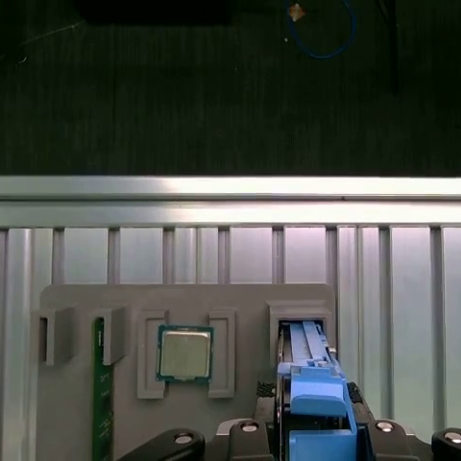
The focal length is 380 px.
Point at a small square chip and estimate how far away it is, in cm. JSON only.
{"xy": [183, 353], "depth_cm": 25.3}
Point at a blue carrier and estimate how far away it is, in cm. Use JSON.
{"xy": [318, 407], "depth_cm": 12.0}
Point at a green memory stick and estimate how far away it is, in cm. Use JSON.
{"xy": [99, 384], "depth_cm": 24.3}
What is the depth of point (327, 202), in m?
0.28
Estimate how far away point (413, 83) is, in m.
1.13
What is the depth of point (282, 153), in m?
1.09
